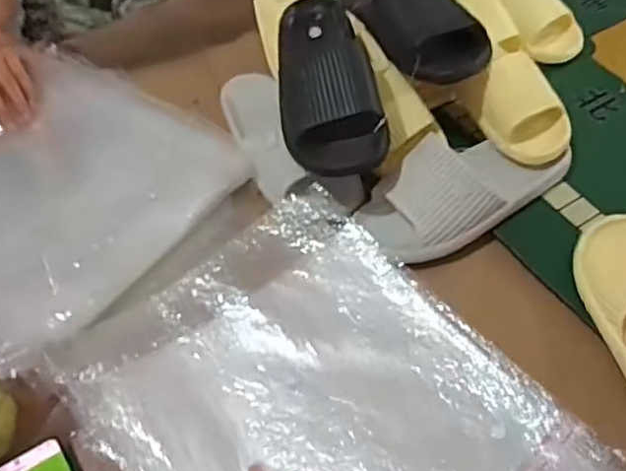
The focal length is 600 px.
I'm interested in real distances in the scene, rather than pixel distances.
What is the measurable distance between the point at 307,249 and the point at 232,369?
0.490ft

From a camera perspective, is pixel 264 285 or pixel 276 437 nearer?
pixel 276 437

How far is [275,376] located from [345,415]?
0.259ft

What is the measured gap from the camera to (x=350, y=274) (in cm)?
62.5

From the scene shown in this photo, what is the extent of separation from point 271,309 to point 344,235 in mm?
110

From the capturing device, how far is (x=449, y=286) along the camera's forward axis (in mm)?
654

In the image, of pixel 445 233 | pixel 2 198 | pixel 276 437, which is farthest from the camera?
pixel 2 198

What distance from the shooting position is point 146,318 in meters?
0.612

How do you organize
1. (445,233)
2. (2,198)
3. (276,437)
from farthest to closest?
(2,198) → (445,233) → (276,437)

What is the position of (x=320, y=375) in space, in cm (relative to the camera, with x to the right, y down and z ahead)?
(0.9, 13.6, 56.7)

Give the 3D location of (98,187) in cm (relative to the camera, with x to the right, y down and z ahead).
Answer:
(-22.3, -4.4, 70.4)

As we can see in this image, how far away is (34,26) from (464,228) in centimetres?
86.2

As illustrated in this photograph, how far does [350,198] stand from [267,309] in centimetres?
18.3

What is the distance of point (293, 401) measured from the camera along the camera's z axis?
553 mm

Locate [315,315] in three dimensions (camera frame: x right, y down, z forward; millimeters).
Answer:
(5, 84, 607)

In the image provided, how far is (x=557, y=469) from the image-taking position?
1.557 feet

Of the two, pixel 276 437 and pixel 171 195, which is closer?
pixel 276 437

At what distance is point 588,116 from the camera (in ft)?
2.599

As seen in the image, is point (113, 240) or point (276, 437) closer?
point (276, 437)

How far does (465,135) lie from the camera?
0.776 meters

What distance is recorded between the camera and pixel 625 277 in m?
0.564

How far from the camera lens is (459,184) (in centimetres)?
64.1

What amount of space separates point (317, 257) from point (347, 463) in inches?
8.70
